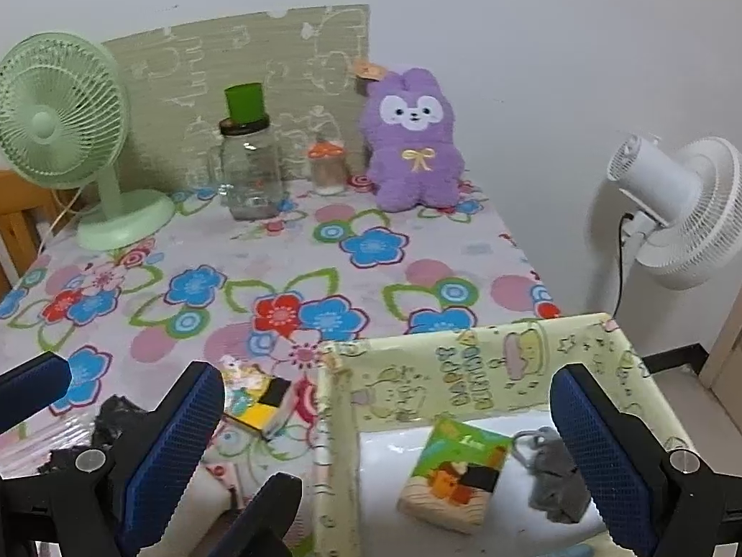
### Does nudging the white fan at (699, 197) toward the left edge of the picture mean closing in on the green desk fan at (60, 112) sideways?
yes

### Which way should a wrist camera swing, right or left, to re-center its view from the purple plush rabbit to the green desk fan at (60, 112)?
left

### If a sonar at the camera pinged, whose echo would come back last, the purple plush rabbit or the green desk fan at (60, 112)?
the purple plush rabbit

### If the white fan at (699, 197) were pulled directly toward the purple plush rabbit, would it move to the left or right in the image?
left

